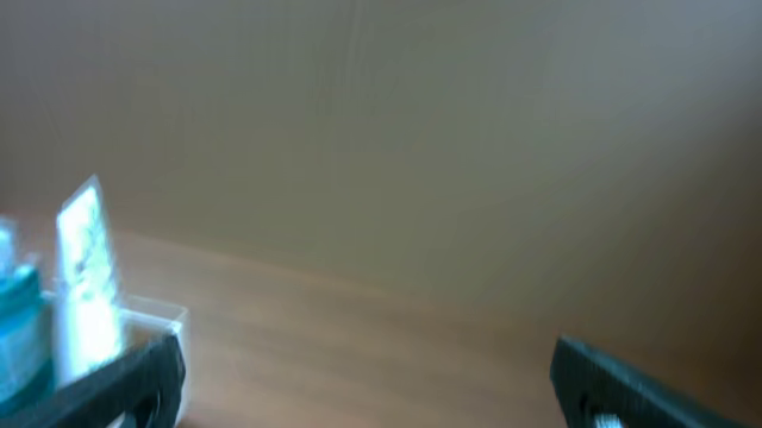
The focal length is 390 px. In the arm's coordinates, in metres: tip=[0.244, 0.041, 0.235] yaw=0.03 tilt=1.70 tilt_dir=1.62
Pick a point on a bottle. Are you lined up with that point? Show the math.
Bottle: at (27, 381)
Where the gripper would land if it went straight down: below the image
Offset right in the image ≈ -0.262 m
Offset up in the image ≈ 0.177 m
Image right, in the arm's axes = (cos(yaw), sin(yaw)) = (cos(0.03), sin(0.03)) = (1.000, 0.030)
Image up, in the arm's axes = (-sin(yaw), cos(yaw)) = (-0.030, 1.000)
Move = offset right × image right + offset up × image up = -0.262 × (1.000, 0.030) + 0.177 × (-0.030, 1.000) = (-0.267, 0.169) m
New position = tip + move = (0.244, 0.041) + (-0.267, 0.169) = (-0.023, 0.210) m
Length of the move = √((-0.267)² + 0.169²) = 0.316 m
Lined up (within 0.02 m)? 0.316 ≥ 0.02, so no
